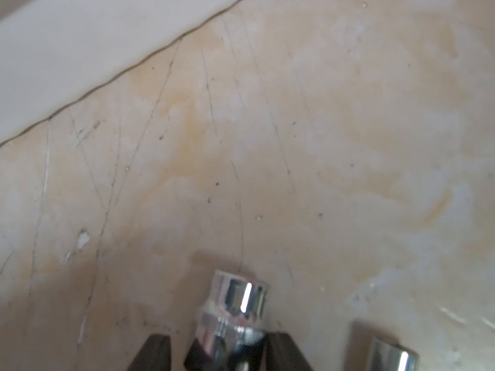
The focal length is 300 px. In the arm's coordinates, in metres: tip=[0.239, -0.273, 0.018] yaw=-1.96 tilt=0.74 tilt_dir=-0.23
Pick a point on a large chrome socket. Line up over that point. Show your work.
Large chrome socket: pixel (227, 348)
Spot straight below the gripper: (215, 349)
Error right in the image ≈ 0.005 m
Error up in the image ≈ 0.001 m
Image right, in the arm's axes = (cos(yaw), sin(yaw)) = (cos(-1.96), sin(-1.96)) = (-0.379, -0.925)
Image up, in the arm's axes = (-sin(yaw), cos(yaw)) = (0.925, -0.379)
Move = error right × image right + error up × image up = 0.005 × (-0.379, -0.925) + 0.001 × (0.925, -0.379) = (-0.001, -0.005) m
New position = tip + move = (0.239, -0.273) + (-0.001, -0.005) = (0.238, -0.278) m
Distance to move = √((-0.001)² + (-0.005)²) = 0.005 m
Lined up already (within 0.02 m)? 0.005 < 0.02, so yes
